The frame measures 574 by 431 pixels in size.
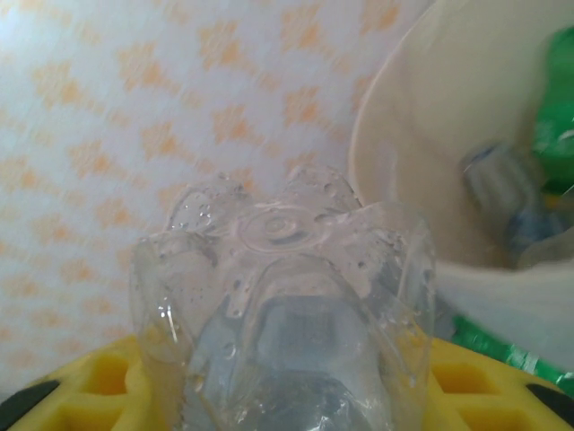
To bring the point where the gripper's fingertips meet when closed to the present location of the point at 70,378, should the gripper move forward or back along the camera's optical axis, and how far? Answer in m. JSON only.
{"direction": "back", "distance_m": 0.029}

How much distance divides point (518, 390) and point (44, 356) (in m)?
0.859

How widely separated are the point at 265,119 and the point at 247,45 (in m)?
0.094

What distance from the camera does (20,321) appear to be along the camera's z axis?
2.018 ft

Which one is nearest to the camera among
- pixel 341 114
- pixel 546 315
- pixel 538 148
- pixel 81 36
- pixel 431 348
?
pixel 431 348

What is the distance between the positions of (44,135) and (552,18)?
53.9cm

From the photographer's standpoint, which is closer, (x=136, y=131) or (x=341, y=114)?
(x=136, y=131)

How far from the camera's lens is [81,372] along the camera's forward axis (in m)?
0.066

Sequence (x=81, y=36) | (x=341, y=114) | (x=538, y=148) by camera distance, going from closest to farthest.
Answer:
1. (x=538, y=148)
2. (x=81, y=36)
3. (x=341, y=114)

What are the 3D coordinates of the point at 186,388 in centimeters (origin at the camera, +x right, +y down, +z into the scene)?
(-1.9, 3.2, 6.3)

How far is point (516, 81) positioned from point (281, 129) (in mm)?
269

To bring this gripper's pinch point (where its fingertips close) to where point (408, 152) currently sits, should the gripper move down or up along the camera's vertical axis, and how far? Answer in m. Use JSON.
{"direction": "up", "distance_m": 0.094}

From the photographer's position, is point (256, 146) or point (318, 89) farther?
point (256, 146)

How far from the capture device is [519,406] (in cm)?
5.7

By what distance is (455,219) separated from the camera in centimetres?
36.5

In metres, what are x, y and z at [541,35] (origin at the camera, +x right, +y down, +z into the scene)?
(0.220, -0.156, 0.305)

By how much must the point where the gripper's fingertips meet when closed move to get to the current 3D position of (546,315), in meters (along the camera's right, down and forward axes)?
(0.142, 0.022, 0.100)

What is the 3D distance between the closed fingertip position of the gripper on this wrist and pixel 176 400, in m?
0.040

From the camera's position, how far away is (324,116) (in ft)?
1.543

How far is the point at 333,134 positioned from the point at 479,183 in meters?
0.202

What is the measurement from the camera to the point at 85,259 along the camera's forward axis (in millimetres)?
553

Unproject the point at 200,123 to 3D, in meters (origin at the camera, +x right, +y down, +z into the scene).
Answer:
(-0.115, -0.113, 0.446)

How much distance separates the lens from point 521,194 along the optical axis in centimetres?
34.3

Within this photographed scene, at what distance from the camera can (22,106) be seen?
1.298ft

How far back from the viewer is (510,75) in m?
0.336

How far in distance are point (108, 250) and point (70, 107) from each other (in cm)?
23.4
